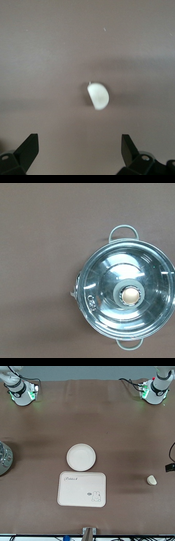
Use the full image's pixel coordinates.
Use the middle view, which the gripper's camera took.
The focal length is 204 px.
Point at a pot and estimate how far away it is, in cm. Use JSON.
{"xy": [129, 295], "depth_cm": 42.9}
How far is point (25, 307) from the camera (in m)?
0.630
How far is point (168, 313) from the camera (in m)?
0.497
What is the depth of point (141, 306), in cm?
55.5
